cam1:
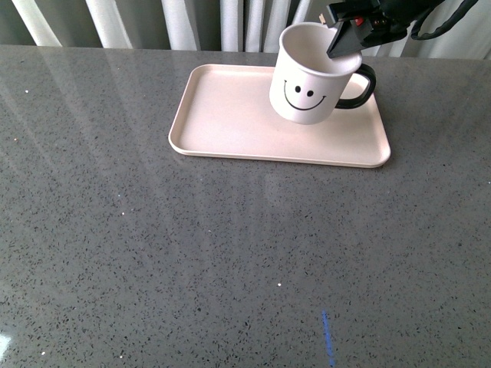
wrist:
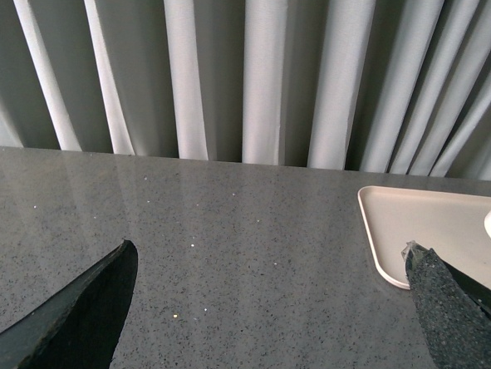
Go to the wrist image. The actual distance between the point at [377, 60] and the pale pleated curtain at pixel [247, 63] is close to 8.4 inches.
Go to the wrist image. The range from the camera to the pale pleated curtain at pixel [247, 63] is 21.8 inches.
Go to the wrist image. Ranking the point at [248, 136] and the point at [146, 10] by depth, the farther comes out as the point at [248, 136].
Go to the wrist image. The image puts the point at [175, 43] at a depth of 21.1 inches.
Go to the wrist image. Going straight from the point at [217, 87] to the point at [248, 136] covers 4.3 inches.
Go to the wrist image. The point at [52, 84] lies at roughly 23.4 inches from the camera.
